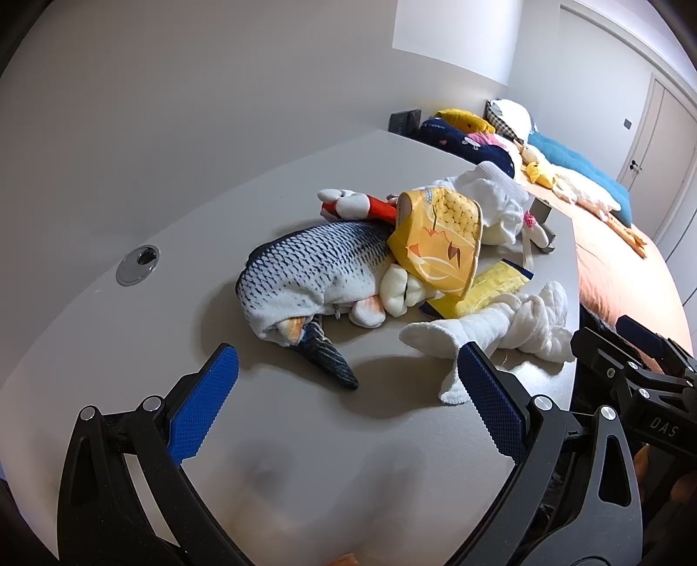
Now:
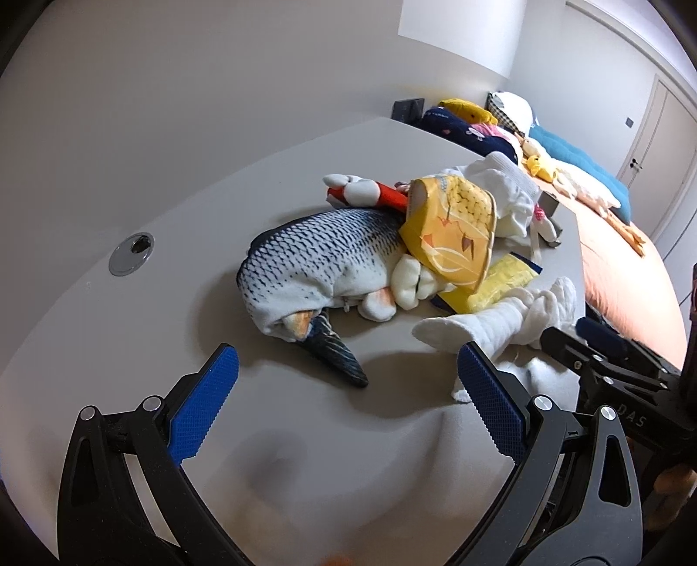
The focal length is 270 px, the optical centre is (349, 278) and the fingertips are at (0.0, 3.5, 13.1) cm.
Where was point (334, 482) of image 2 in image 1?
[327, 480]
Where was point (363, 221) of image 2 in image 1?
[353, 233]
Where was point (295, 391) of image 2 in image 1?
[290, 392]
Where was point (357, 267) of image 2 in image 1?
[346, 277]
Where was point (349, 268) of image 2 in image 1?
[338, 278]
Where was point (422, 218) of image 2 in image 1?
[408, 230]
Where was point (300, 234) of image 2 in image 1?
[293, 247]
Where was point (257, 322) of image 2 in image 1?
[254, 328]
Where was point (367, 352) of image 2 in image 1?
[358, 356]
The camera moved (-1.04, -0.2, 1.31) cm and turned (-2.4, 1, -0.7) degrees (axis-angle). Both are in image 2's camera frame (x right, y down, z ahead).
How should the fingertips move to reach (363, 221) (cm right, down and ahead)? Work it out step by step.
Same point in image 1: (353, 233)
Lens distortion: small
Corrected for the turn = (353, 233) rotated by (2.4, -1, 0.7) degrees = (349, 221)
Disparity in x = 349 - 363 = -14 px
Pixels from centre = 349 - 349 = 0 px
Depth = (focal length * move right - pixels from centre * move ahead) / disparity = (270 * (-1.04) - 0 * 1.31) / (-14) = (-280.8 - 0) / (-14) = -280.8 / (-14) = 20.1 cm
Right of the camera = (x - centre x) * depth / focal length = (363 - 349) * 20.1 / 270 = 1.0 cm
Down from the camera = (y - centre y) * depth / focal length = (221 - 278) * 20.1 / 270 = -4.2 cm
From the fingertips = (right, down, depth) - fingertips = (1.0, -4.2, 20.1) - (0.0, 3.5, 13.1) = (1.0, -7.7, 7.0) cm
Between the fingers? no
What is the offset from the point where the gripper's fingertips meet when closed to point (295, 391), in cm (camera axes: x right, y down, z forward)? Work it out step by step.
Same point in image 1: (290, 392)
Lens distortion: too large to triangulate
Estimated depth: about 16.9 cm
Right of the camera: about -3.7 cm
Down from the camera: about 7.7 cm
From the fingertips = (right, down, depth) - fingertips = (-3.7, 7.7, 16.9) - (0.0, 3.5, 13.1) = (-3.7, 4.2, 3.8) cm
Between the fingers? no
